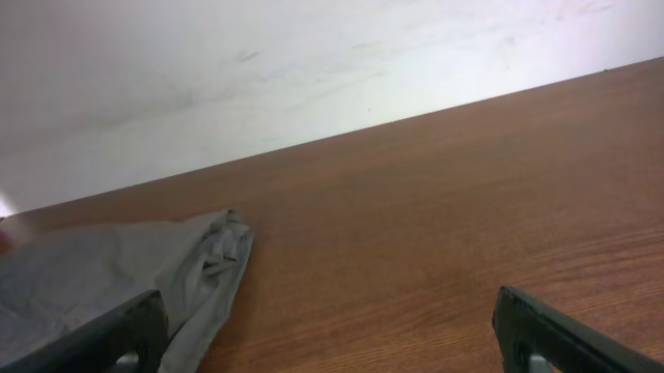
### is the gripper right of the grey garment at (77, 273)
Yep.

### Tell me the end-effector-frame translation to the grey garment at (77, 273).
Left by 26.7 cm, down by 16.1 cm, forward by 20.1 cm.

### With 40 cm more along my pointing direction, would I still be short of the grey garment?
Nope.

